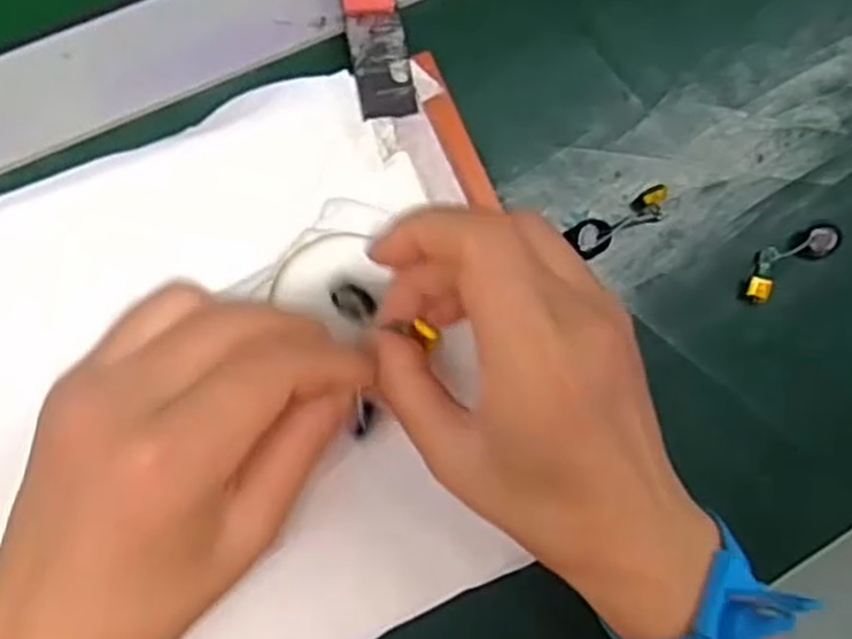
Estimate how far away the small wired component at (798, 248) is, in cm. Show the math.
Edges: (739, 297), (838, 226)
Actual size ≈ 5.5 cm
Size in pixels = √((838 − 739)² + (297 − 226)²) = 122 px
Focal length ≈ 850 px
Depth = focal length × actual size / size in pixels = 850 × 5.5 / 122 = 38.3 cm
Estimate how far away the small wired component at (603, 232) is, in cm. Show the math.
Edges: (573, 248), (668, 192)
Actual size ≈ 4.8 cm
Size in pixels = √((668 − 573)² + (248 − 192)²) = 110 px
Depth = focal length × actual size / size in pixels = 850 × 4.8 / 110 = 37.1 cm
